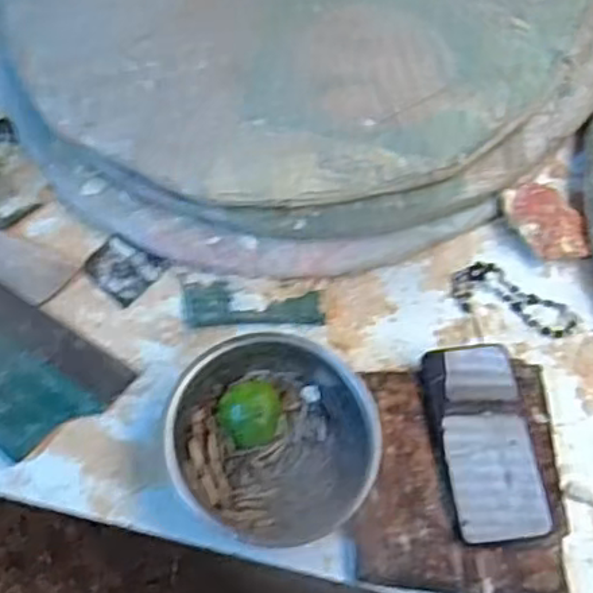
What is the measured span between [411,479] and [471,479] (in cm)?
4.8

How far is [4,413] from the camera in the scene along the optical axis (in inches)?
25.74

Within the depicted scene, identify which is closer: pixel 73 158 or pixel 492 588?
pixel 492 588

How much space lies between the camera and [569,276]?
753 millimetres

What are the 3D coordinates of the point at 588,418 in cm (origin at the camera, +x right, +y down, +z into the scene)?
(24.7, 10.4, 69.6)

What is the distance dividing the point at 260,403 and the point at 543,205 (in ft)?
1.068

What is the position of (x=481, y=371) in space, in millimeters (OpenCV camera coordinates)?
(156, 64, 685)

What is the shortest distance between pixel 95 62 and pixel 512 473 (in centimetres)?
53.4

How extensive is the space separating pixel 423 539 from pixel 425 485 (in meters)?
0.043

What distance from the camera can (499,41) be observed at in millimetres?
786

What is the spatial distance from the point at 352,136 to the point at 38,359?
1.165ft

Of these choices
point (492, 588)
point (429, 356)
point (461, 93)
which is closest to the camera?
point (492, 588)

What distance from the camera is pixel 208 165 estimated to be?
713 millimetres

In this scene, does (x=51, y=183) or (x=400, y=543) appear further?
(x=51, y=183)

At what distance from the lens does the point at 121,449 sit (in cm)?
65.5

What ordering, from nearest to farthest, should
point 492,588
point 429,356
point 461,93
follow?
point 492,588, point 429,356, point 461,93

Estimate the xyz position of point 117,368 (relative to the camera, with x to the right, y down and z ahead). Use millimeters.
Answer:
(-163, 65, 687)

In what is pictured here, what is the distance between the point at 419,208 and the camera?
732 mm

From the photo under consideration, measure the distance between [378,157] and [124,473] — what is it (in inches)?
14.39

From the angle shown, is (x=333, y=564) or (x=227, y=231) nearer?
(x=333, y=564)

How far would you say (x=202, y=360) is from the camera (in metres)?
0.647

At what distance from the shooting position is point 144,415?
0.670m

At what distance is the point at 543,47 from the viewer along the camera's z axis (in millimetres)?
783
